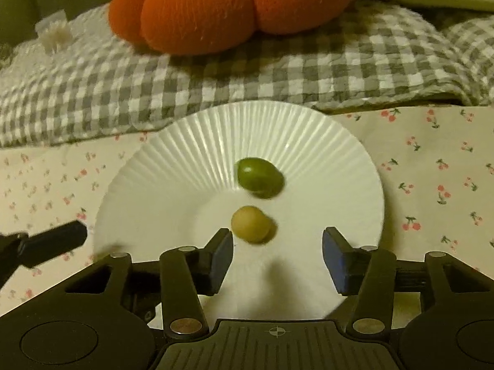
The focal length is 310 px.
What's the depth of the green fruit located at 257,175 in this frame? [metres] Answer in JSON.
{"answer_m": 0.24}

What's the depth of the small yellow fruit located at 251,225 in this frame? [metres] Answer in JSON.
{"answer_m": 0.21}

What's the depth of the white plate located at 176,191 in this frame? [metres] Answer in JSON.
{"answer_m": 0.25}

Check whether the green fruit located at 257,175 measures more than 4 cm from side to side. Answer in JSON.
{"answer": false}

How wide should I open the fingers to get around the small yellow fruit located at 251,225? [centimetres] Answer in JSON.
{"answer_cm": 3}

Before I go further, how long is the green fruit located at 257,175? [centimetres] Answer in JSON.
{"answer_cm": 4}

